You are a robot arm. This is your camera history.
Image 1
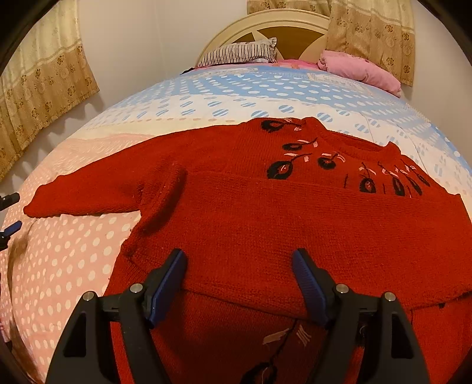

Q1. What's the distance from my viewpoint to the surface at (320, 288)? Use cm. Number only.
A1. 7.0

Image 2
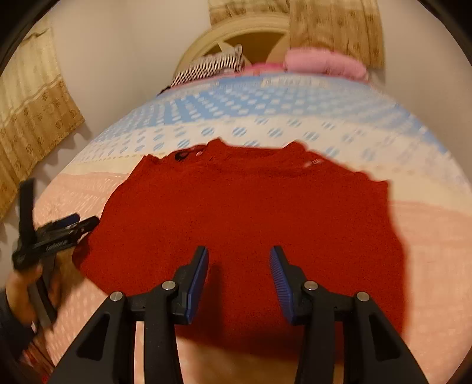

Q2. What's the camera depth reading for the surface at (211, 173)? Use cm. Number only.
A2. 25.5

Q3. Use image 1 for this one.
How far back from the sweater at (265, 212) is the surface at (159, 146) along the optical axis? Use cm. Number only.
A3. 10.2

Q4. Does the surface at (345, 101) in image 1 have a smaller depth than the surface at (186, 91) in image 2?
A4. yes

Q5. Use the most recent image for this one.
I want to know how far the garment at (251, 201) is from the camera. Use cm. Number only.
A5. 20.5

